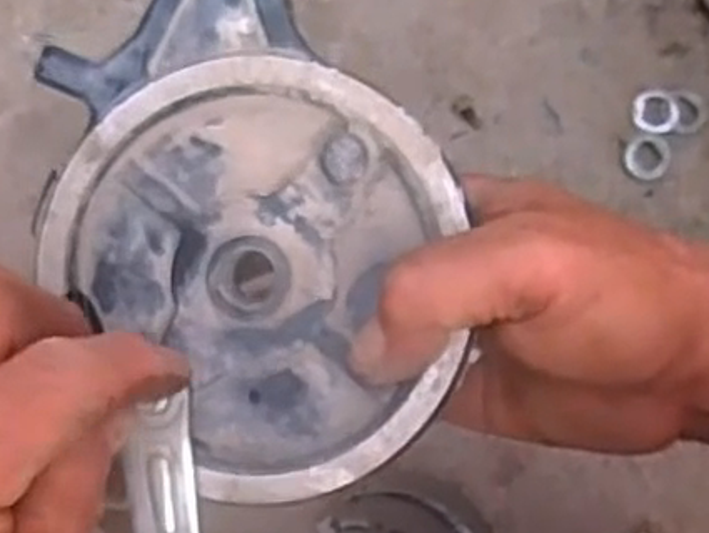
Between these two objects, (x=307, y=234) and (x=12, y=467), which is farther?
(x=307, y=234)

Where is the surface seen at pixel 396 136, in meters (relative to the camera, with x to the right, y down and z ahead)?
(0.012, -0.036, 0.312)

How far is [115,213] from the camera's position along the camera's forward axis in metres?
0.330

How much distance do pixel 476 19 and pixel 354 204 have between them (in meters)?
0.321

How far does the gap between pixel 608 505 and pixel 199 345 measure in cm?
32.5

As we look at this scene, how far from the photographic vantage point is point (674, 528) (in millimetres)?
576

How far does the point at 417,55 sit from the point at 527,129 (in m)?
0.072

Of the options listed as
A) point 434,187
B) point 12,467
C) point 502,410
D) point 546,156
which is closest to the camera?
point 12,467

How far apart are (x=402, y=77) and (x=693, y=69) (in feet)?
0.530

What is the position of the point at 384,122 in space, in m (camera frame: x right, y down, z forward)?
(0.008, -0.040, 0.312)

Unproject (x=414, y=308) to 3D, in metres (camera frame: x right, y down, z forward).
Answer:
(0.016, 0.011, 0.290)

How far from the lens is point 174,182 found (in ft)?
1.070

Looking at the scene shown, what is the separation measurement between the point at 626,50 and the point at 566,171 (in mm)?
77

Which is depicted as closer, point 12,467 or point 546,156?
point 12,467

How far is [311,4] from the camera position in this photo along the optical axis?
1.974 feet

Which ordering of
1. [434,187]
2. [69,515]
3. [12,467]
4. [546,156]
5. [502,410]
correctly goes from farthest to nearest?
[546,156], [502,410], [434,187], [69,515], [12,467]

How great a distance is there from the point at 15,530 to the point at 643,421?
170 millimetres

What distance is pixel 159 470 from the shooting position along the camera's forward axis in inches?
12.60

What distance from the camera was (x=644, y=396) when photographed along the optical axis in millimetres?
308

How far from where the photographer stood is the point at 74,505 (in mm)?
284

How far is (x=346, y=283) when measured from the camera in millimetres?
320

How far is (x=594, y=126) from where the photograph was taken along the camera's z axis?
23.67 inches

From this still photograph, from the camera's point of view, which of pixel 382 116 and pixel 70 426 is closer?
pixel 70 426
